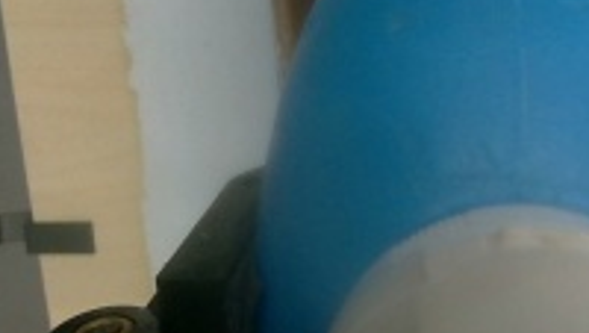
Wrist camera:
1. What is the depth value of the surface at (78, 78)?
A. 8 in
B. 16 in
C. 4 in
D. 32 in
B
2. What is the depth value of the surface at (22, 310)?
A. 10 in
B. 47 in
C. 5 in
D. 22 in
B
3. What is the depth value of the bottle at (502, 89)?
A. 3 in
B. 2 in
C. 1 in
A
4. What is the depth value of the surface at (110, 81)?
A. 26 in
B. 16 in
B
